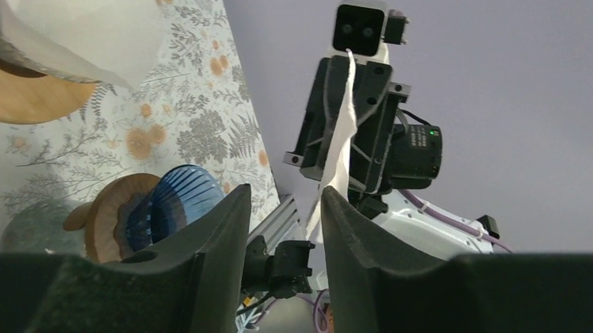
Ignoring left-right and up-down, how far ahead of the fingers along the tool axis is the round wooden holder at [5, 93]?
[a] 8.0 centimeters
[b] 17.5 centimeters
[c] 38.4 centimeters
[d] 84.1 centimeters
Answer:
[a] 8.0 centimeters
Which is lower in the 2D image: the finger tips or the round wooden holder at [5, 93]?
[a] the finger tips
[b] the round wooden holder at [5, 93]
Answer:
[a] the finger tips
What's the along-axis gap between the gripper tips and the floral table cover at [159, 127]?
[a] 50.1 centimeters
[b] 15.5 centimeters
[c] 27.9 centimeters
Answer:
[c] 27.9 centimeters
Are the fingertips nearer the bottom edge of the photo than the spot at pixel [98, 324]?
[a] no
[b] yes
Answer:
[a] no
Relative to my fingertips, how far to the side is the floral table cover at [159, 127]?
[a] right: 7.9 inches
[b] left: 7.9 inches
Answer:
[b] left: 7.9 inches
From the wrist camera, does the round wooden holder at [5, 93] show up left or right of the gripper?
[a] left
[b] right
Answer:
[a] left
